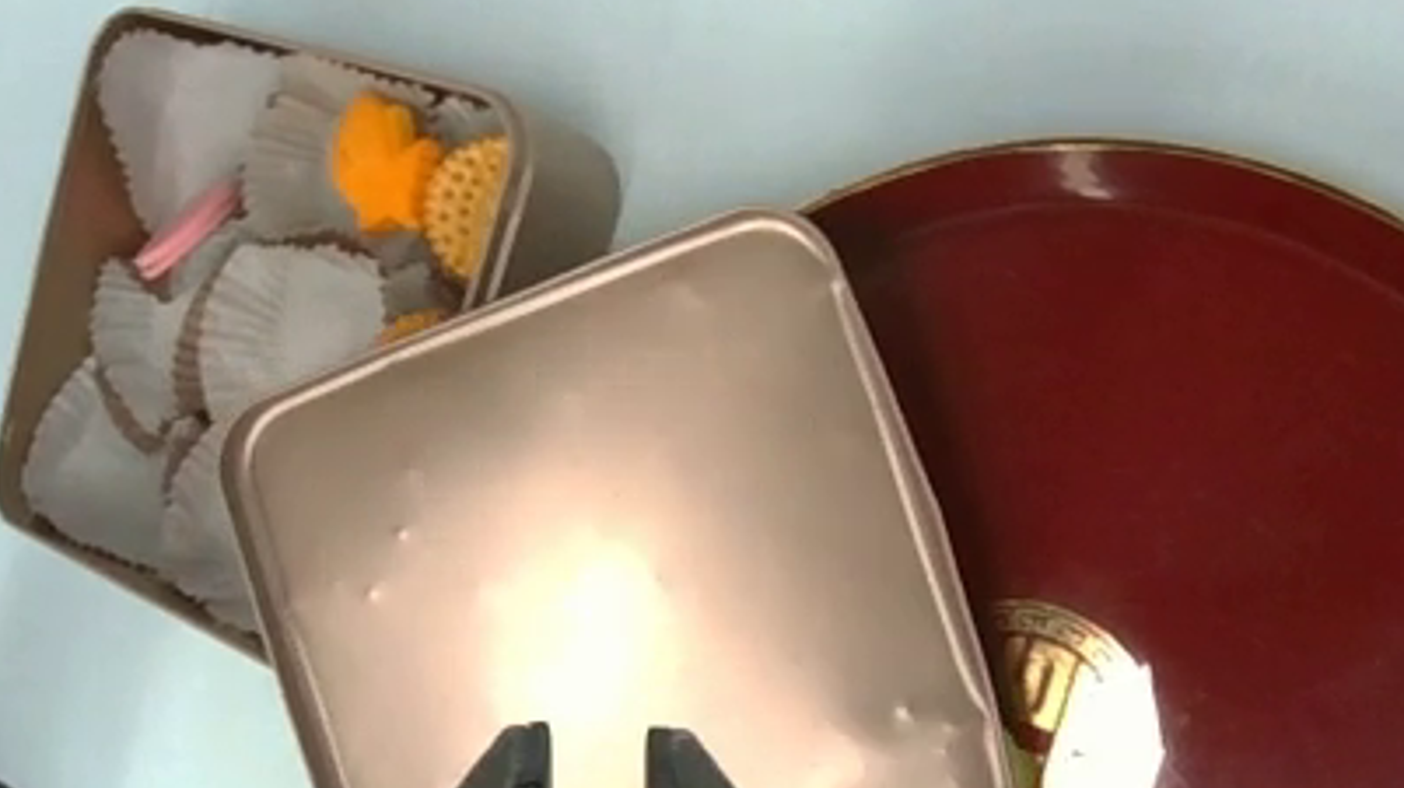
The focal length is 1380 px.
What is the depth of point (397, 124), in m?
0.44
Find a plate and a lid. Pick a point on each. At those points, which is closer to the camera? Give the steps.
Plate: pixel (1335, 562), depth: about 32.6 cm
Lid: pixel (610, 509), depth: about 37.4 cm
Depths: 32.6 < 37.4
Answer: plate
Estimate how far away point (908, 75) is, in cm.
38.0
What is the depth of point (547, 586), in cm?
38.1
